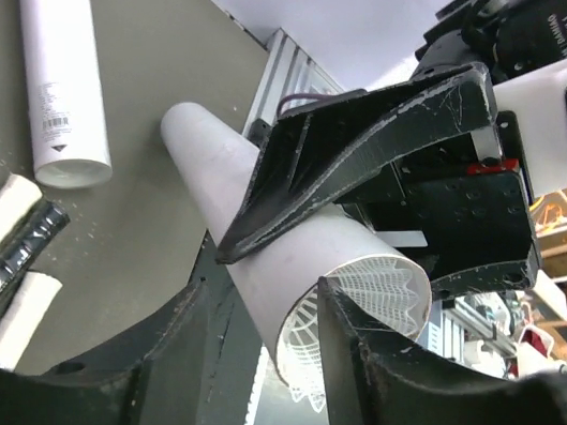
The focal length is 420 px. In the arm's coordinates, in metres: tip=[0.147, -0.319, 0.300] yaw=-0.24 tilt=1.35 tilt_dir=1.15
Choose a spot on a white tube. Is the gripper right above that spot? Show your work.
White tube: pixel (63, 79)
Going straight down, the gripper lands at: (60, 363)
Gap right in the picture ≈ -0.058 m
Gap up in the picture ≈ 0.231 m
Picture right, in the arm's axes = (cos(yaw), sin(yaw)) = (cos(-0.24), sin(-0.24)) = (0.971, -0.238)
Picture up, in the arm's axes = (-sin(yaw), cos(yaw)) = (0.238, 0.971)
Move = gap right * picture right + gap up * picture up = -0.058 * (0.971, -0.238) + 0.231 * (0.238, 0.971) = (-0.001, 0.238) m
New position = tip + move = (0.147, -0.319) + (-0.001, 0.238) = (0.146, -0.081) m
Length of the move = sqrt((-0.001)^2 + 0.238^2) = 0.238 m
Lined up (within 0.02 m)? 0.238 >= 0.02, so no
